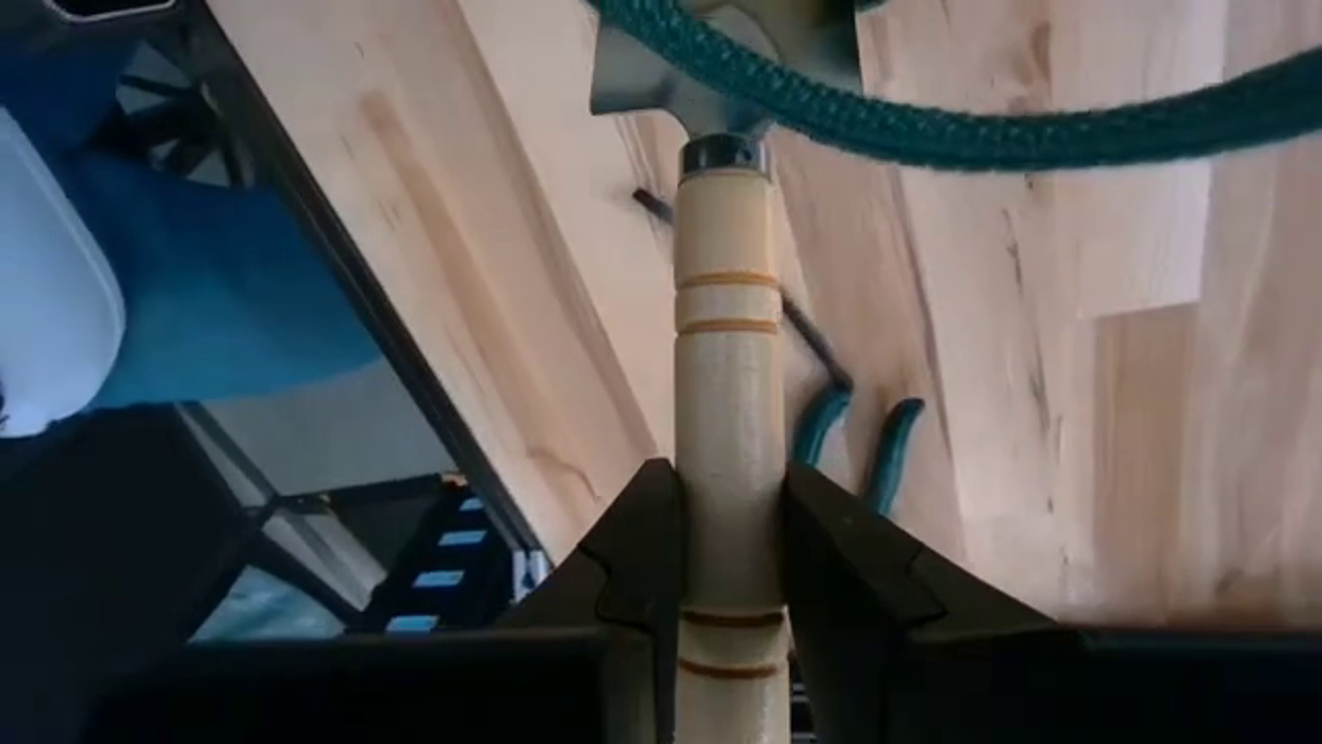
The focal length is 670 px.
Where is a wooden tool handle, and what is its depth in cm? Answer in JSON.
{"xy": [732, 701], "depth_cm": 9.1}
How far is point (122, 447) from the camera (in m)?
1.71
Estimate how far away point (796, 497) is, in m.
0.09
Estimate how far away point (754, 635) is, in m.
0.09
